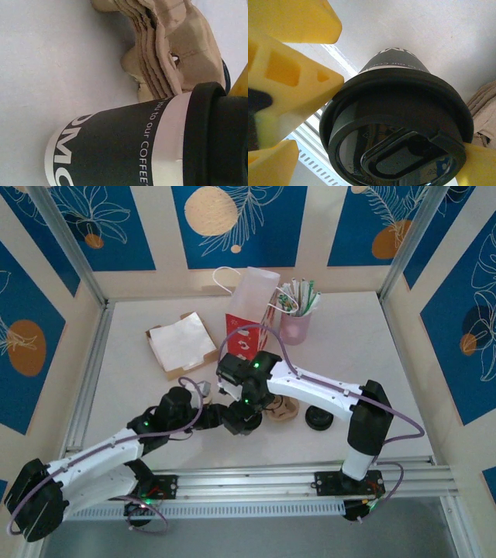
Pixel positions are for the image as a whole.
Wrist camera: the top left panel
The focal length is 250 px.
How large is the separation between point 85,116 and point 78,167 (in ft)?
0.136

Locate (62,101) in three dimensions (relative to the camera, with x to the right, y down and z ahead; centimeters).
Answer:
(-5.0, 0.7, 20.7)

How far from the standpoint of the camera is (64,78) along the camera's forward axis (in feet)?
0.698

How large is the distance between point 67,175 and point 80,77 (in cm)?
9.6

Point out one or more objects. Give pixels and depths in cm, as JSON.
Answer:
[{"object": "takeout coffee", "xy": [123, 156], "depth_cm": 12.2}]

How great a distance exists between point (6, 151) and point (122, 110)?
85mm

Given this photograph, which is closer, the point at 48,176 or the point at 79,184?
the point at 79,184

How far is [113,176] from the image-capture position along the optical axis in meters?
0.124

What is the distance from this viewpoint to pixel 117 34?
0.265 metres

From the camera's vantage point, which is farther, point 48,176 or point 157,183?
point 48,176

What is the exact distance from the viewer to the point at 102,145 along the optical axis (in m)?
0.137

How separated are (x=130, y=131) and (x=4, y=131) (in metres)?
0.095

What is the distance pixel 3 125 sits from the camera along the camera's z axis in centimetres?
17.3

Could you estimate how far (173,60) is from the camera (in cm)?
27.8

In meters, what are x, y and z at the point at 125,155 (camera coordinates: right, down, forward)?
(0.001, 0.031, 0.122)

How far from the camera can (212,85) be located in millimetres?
118

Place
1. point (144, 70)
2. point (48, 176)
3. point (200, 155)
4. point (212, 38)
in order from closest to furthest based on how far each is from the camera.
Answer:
1. point (200, 155)
2. point (48, 176)
3. point (144, 70)
4. point (212, 38)

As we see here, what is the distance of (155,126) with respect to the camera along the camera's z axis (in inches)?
4.66
